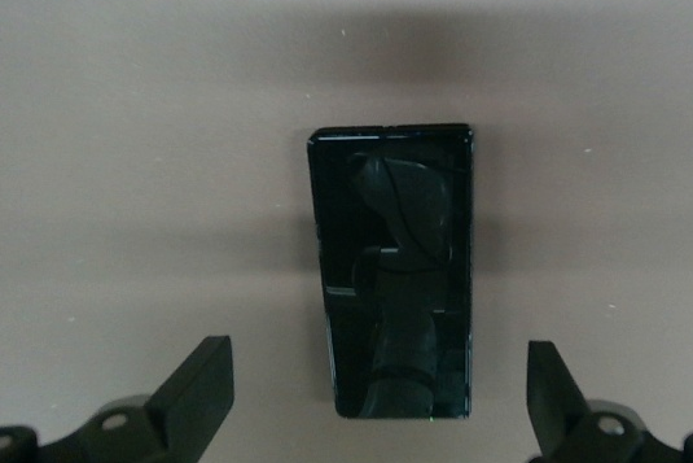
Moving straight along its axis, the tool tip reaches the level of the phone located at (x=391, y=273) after 2.9 in.
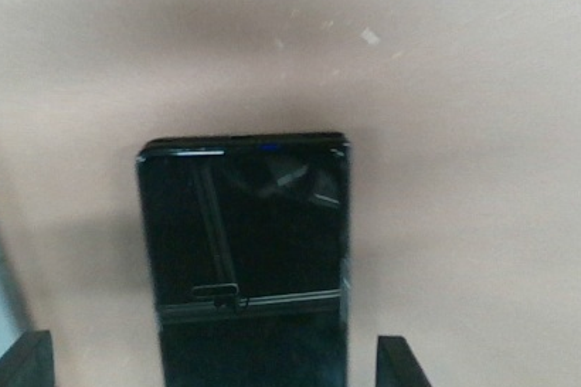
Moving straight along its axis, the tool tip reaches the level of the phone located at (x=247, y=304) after 1.3 in.
